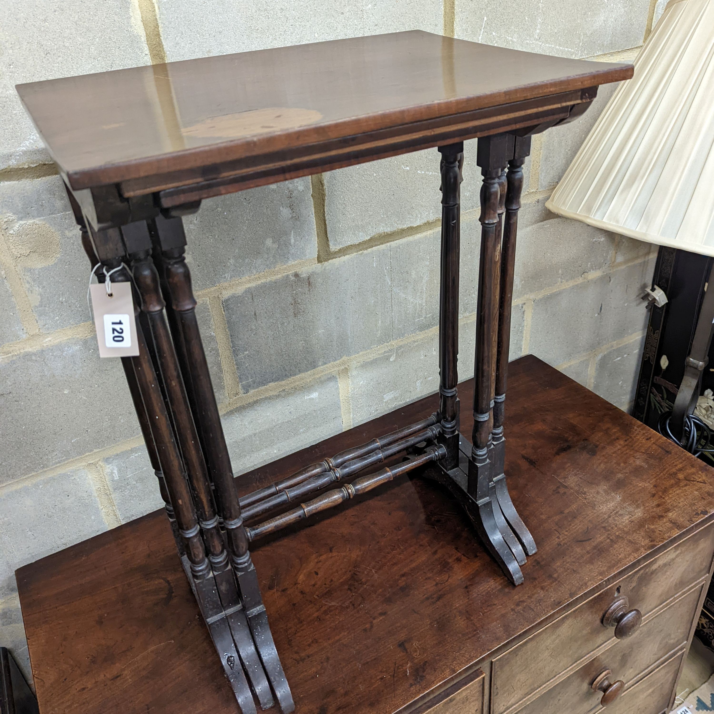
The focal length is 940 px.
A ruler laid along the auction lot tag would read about 0.068 metres.
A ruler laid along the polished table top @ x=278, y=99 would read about 0.544 metres.
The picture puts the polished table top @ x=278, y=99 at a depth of 0.863 metres.
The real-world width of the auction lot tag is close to 0.036 metres.
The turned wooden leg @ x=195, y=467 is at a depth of 0.927 metres.
